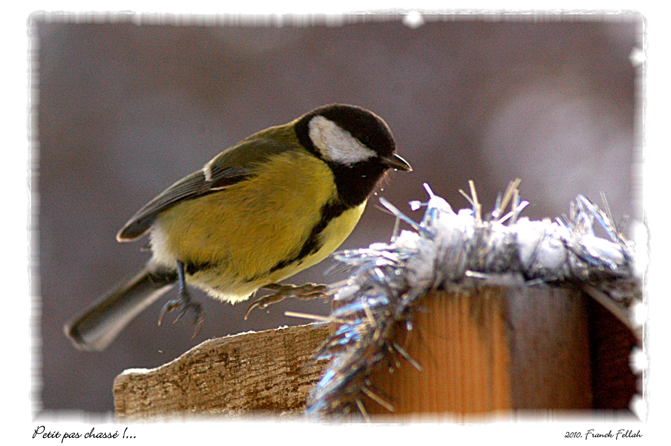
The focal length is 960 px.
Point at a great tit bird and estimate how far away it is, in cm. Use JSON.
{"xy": [249, 217], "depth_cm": 31.7}
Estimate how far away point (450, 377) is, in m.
0.213
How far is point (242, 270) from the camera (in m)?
0.323
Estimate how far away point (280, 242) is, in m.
0.310
